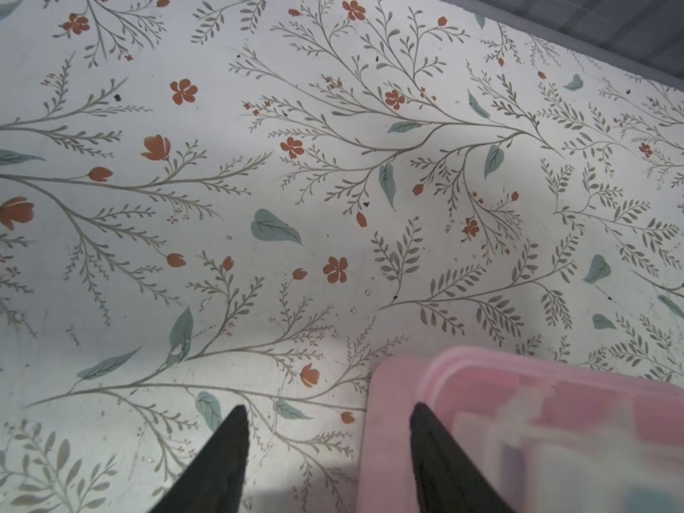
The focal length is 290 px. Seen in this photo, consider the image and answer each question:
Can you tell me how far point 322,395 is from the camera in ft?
0.541

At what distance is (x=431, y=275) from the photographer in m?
0.199

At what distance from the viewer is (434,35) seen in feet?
0.804

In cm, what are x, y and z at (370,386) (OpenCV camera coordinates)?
(1.7, 7.3, 17.3)

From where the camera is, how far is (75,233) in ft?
0.481

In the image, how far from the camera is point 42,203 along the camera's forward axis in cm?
14.5

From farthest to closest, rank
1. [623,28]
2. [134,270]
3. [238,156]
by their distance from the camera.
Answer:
[623,28] > [238,156] > [134,270]

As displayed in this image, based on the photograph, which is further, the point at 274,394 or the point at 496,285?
the point at 496,285

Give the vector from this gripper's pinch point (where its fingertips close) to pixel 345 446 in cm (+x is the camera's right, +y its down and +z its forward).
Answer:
(0.7, 4.9, 6.9)

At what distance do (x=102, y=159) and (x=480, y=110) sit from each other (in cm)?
27.1

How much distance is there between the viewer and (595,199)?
25.7 cm

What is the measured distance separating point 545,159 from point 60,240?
0.343 m

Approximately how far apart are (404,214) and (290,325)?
0.342 ft

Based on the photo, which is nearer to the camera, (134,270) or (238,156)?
(134,270)

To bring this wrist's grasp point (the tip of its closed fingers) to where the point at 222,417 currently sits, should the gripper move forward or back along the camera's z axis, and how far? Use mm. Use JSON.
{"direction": "forward", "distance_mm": 55}

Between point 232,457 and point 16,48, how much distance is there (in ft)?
0.782

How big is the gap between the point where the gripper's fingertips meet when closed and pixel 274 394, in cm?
7.5

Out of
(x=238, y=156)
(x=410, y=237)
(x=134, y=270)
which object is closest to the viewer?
(x=134, y=270)

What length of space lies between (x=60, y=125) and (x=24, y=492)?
6.75 inches

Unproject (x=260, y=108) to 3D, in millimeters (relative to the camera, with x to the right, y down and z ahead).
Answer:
(-55, -92, 190)

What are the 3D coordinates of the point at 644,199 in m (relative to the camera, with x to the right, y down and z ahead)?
(0.274, -0.048, 0.274)

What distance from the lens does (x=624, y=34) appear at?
12.70 inches

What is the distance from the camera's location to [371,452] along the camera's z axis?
165 millimetres

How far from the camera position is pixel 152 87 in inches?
6.81

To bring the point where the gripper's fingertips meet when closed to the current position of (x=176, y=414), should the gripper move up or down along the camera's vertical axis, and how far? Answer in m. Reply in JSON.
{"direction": "down", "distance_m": 0.024}

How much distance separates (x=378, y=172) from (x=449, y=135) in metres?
0.070
